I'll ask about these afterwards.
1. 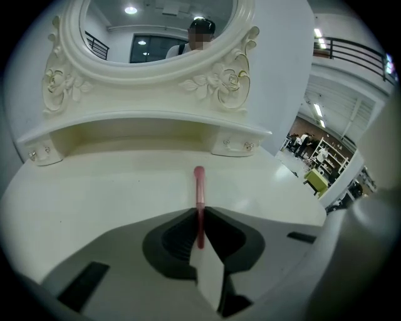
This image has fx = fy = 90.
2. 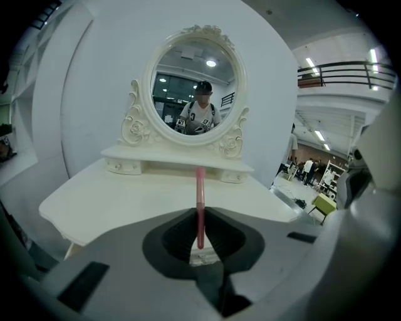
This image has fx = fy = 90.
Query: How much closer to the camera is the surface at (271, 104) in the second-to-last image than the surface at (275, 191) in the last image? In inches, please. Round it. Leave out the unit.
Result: 83
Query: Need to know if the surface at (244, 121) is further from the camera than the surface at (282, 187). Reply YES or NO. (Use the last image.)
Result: NO
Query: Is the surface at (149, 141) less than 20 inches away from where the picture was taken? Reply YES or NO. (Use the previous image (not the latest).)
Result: YES
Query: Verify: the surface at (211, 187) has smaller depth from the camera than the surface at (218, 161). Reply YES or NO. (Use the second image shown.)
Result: YES
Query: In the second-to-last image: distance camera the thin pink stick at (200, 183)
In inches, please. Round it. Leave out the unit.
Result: 6
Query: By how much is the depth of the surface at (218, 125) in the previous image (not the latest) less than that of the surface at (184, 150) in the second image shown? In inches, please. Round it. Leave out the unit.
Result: 12
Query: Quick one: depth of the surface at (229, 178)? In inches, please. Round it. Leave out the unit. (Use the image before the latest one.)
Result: 7
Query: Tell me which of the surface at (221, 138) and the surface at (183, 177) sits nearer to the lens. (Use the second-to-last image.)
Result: surface at (183, 177)
